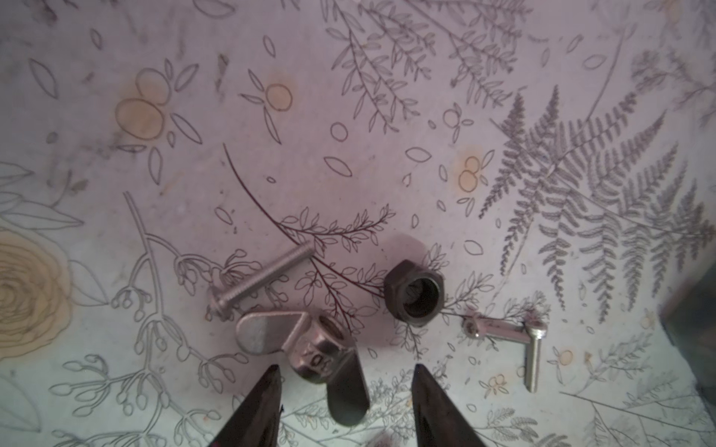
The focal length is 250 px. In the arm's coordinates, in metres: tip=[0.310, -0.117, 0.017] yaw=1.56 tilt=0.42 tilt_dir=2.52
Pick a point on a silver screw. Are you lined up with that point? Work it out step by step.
Silver screw: at (222, 300)
Going straight down, the gripper lands at: (350, 373)
Error right in the image ≈ -0.044 m
Error up in the image ≈ 0.028 m
Image right, in the arm's axes = (cos(yaw), sin(yaw)) = (cos(1.56), sin(1.56)) = (0.011, 1.000)
Image up, in the arm's axes = (-sin(yaw), cos(yaw)) = (-1.000, 0.011)
Move = error right * image right + error up * image up = -0.044 * (0.011, 1.000) + 0.028 * (-1.000, 0.011) = (-0.028, -0.044) m
New position = tip + move = (0.310, -0.117) + (-0.028, -0.044) = (0.282, -0.161) m
Length of the move = sqrt((-0.028)^2 + (-0.044)^2) = 0.052 m
Lined up (within 0.02 m)? 0.052 >= 0.02, so no
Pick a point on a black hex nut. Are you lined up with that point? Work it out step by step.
Black hex nut: at (414, 289)
Going straight down, the gripper lands at: (350, 373)
Error right in the image ≈ 0.027 m
Error up in the image ≈ 0.028 m
Image right, in the arm's axes = (cos(yaw), sin(yaw)) = (cos(1.56), sin(1.56)) = (0.011, 1.000)
Image up, in the arm's axes = (-sin(yaw), cos(yaw)) = (-1.000, 0.011)
Move = error right * image right + error up * image up = 0.027 * (0.011, 1.000) + 0.028 * (-1.000, 0.011) = (-0.028, 0.027) m
New position = tip + move = (0.310, -0.117) + (-0.028, 0.027) = (0.282, -0.090) m
Length of the move = sqrt((-0.028)^2 + 0.027^2) = 0.039 m
Lined up (within 0.02 m)? 0.039 >= 0.02, so no
